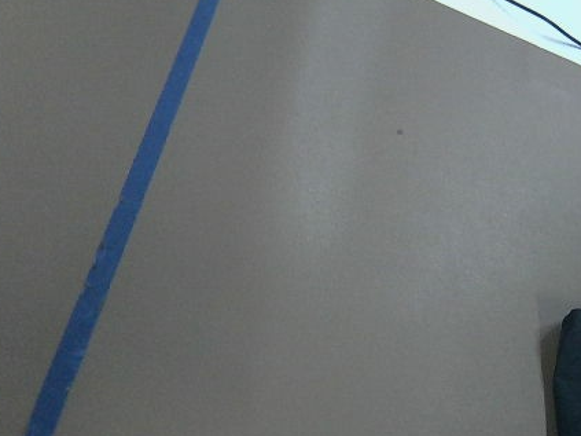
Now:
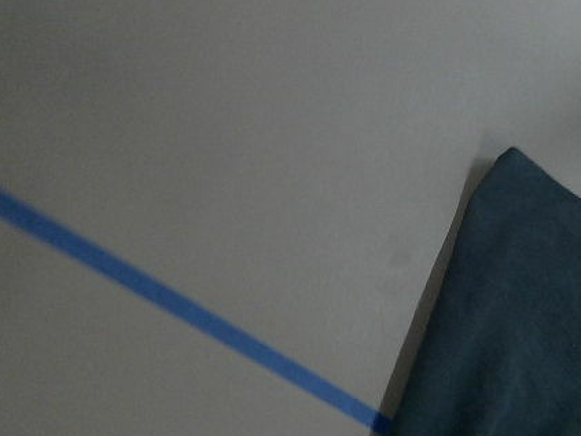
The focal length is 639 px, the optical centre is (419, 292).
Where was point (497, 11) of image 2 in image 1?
[529, 192]
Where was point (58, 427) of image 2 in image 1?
out of view
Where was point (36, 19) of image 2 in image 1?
out of view
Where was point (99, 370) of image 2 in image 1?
out of view
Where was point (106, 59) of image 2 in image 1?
out of view
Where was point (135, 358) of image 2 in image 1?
out of view
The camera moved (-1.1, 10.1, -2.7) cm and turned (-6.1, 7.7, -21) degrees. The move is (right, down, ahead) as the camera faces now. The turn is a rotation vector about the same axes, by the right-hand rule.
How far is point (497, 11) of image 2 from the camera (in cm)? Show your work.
Match in image 1: (529, 192)
Lens distortion: small
With the camera's turn undone = (529, 192) rotated by (6.1, -7.7, 21) degrees = (486, 156)
Parallax in y = 156 - 11 = 145 px
Pixels from centre = 156 - 292 = -136 px
Depth = (focal length × move down - pixels from centre × move ahead) / parallax = (639 × 10.1 - (-136) × (-2.7)) / 145 = (6453.9 - 367.2) / 145 = 6086.7 / 145 = 42.0 cm
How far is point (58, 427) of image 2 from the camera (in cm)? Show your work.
Match in image 1: out of view, so can't triangulate
Depth by eye ≈ 25.0 cm
